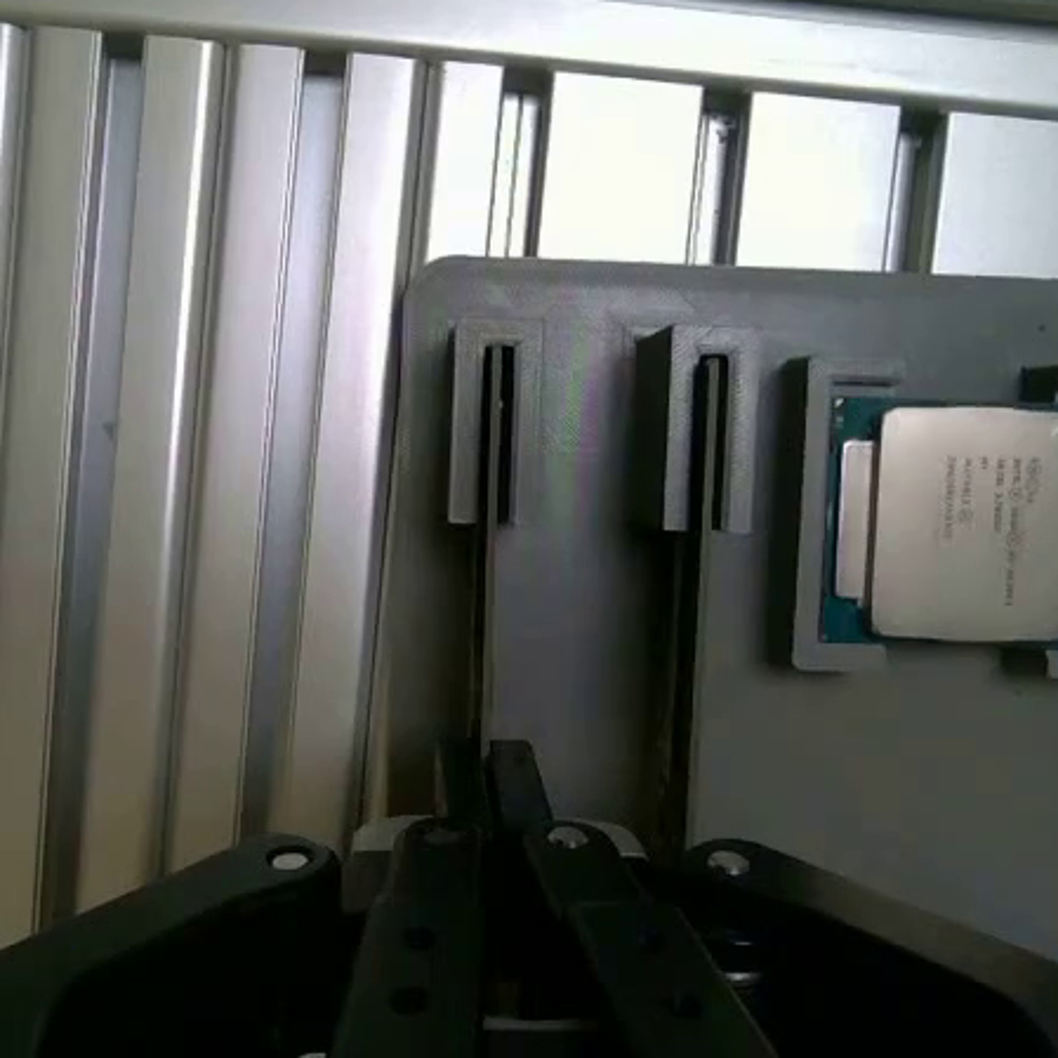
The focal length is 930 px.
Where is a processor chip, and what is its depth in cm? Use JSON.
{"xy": [964, 529], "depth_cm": 16.9}
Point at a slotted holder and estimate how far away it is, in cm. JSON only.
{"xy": [493, 427], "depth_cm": 16.3}
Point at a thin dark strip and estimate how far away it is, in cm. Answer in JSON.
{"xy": [479, 637], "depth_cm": 17.4}
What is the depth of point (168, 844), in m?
0.190
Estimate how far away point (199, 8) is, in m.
0.184
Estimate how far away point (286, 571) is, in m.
0.189
